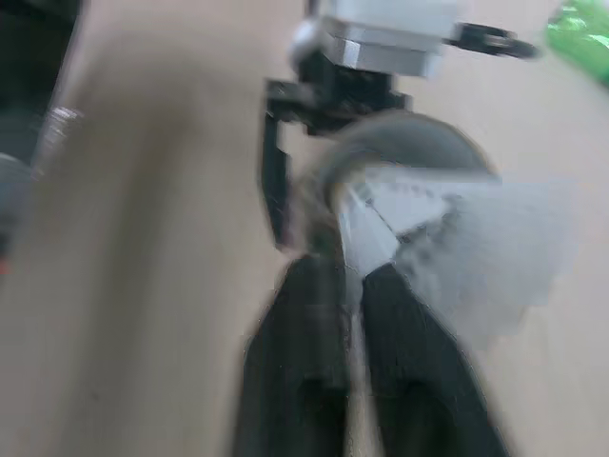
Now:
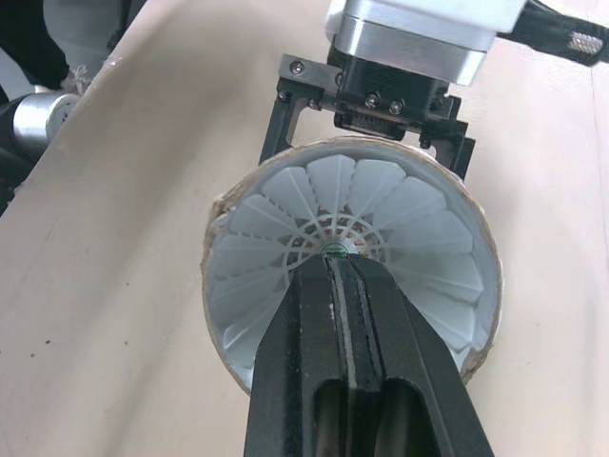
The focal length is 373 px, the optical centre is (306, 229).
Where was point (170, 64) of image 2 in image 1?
[116, 107]
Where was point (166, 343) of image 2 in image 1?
[205, 359]
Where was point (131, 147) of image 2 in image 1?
[106, 191]
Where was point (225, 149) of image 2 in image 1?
[196, 176]
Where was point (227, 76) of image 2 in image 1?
[175, 110]
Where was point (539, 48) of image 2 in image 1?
[464, 49]
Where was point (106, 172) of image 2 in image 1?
[89, 221]
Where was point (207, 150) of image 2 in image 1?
[181, 180]
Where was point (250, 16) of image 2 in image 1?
[176, 53]
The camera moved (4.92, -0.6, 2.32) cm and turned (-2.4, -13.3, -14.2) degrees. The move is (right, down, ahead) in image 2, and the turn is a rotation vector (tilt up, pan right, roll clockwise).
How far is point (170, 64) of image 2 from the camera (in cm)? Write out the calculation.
In image 1: (116, 107)
Lens distortion: small
With the camera's turn undone = (116, 107) rotated by (2.4, 13.3, 14.2) degrees = (246, 69)
Parallax in x = 246 - 170 = 76 px
Pixels from centre = 246 - 306 = -60 px
Depth = (focal length × move right - pixels from centre × move ahead) / parallax = (373 × 4.92 - (-60) × 2.32) / 76 = (1835.16 - (-139.2)) / 76 = 1974.36 / 76 = 26.0 cm
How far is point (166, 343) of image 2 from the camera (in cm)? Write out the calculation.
In image 1: (205, 359)
Lens distortion: small
With the camera's turn undone = (205, 359) rotated by (2.4, 13.3, 14.2) degrees = (269, 320)
Parallax in x = 269 - 166 = 103 px
Pixels from centre = 269 - 306 = -37 px
Depth = (focal length × move right - pixels from centre × move ahead) / parallax = (373 × 4.92 - (-37) × 2.32) / 103 = (1835.16 - (-85.84)) / 103 = 1921 / 103 = 18.7 cm
